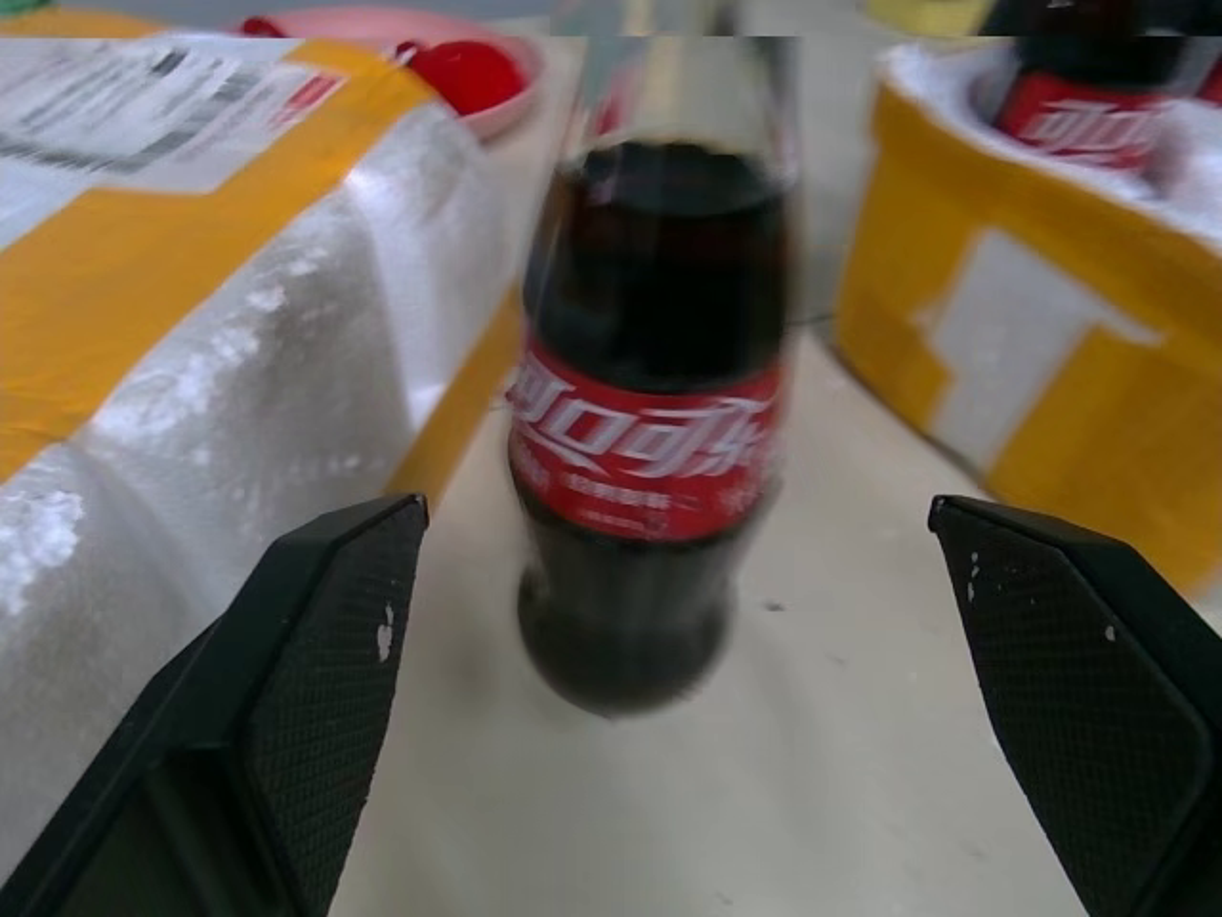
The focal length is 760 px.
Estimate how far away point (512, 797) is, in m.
0.179
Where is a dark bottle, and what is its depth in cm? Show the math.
Location: (646, 392)
Edges: (522, 366), (781, 382)
Size in pixels = √((781 - 522)² + (382 - 366)²) = 259 px
Physical size ≈ 4.9 cm
Depth = focal length · physical size / size in pixels = 760 · 4.9 / 259 = 14.4 cm
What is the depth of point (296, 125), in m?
0.198
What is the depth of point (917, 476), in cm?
26.3
